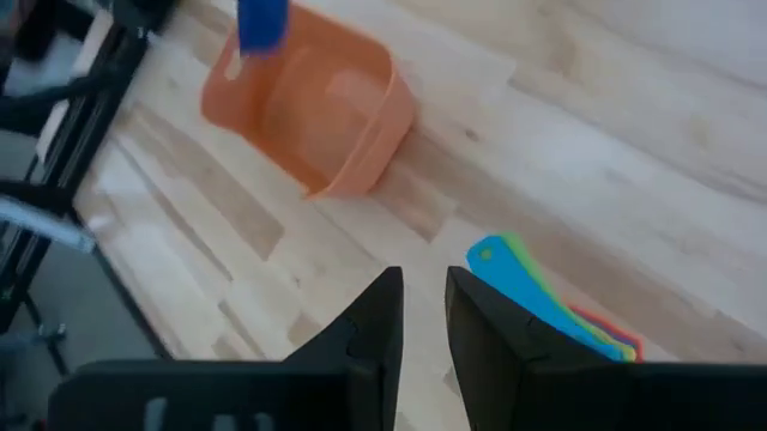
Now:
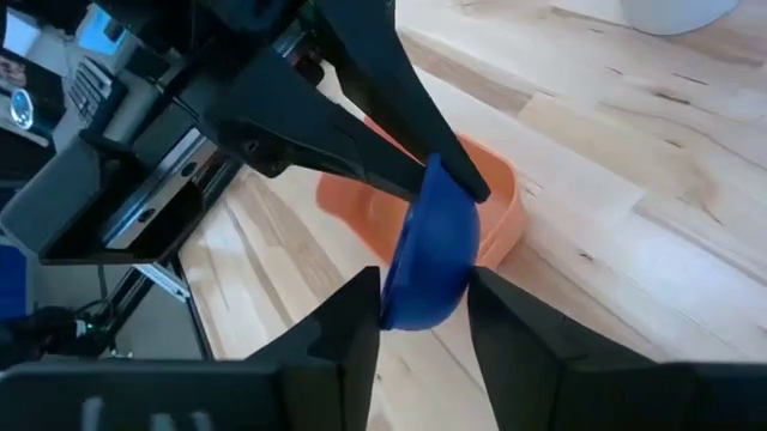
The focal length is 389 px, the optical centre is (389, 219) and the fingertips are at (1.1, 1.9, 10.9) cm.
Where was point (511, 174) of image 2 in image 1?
[387, 56]
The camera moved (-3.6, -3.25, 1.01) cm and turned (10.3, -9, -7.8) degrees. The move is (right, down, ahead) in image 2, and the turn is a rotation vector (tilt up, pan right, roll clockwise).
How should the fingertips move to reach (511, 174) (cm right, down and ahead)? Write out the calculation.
Same point in image 1: (387, 56)
Lens distortion: small
Corrected for the turn = (387, 56) rotated by (-10.3, 9, 7.8) degrees = (464, 137)
Disparity in x = 464 − 511 = -47 px
Pixels from centre = 464 − 389 = 75 px
Depth = (focal length × move right − pixels from centre × move ahead) ÷ disparity = (389 × (-3.6) − 75 × 1.01) ÷ (-47) = (-1400.4 − 75.75) ÷ (-47) = -1476.15 ÷ (-47) = 31.4 cm
Right of the camera = (x − centre x) × depth ÷ focal length = (511 − 389) × 31.4 ÷ 389 = 9.8 cm
Down from the camera = (y − centre y) × depth ÷ focal length = (174 − 219) × 31.4 ÷ 389 = -3.6 cm
Offset = (right, down, depth) − fingertips = (9.8, -3.6, 31.4) − (1.1, 1.9, 10.9) = (8.7, -5.5, 20.5) cm
Is that point where the fingertips would close? no
